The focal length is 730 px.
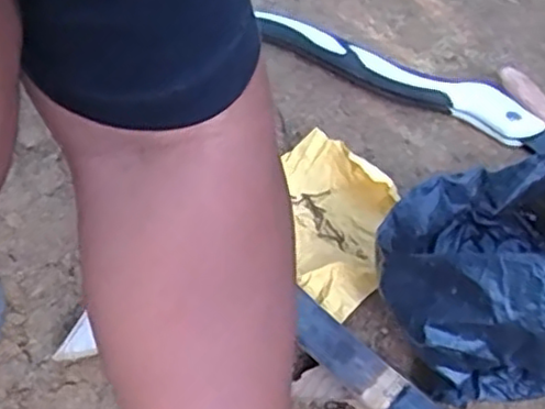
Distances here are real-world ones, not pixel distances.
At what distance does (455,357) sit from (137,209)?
0.247 metres

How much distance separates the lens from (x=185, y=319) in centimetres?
29.2

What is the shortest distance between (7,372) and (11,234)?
12.0 cm

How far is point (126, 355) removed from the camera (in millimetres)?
310

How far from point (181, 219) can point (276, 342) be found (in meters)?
0.065

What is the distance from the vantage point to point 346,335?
487 millimetres

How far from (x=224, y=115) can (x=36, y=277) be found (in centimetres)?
31.8

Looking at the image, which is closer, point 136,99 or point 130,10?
point 130,10

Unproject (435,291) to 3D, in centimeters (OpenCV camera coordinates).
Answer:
(9.9, 5.3, 43.9)

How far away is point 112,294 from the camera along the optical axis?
30.7 centimetres

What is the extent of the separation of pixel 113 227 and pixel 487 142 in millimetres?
439

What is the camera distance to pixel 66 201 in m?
0.580

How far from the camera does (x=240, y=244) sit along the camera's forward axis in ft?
0.920

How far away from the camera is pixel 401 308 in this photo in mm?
455

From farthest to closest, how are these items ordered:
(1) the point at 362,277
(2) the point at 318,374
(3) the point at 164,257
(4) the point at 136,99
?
(1) the point at 362,277, (2) the point at 318,374, (3) the point at 164,257, (4) the point at 136,99

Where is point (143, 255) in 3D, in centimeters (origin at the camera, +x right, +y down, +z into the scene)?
(-5.1, 2.0, 29.3)

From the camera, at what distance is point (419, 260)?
0.443 meters

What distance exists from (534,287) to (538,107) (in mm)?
289

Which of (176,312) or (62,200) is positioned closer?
(176,312)

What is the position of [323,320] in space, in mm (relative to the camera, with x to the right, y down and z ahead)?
(35, 79, 495)

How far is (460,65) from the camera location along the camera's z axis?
29.16 inches

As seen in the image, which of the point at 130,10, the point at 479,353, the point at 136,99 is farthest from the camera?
the point at 479,353

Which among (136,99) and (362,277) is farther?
(362,277)
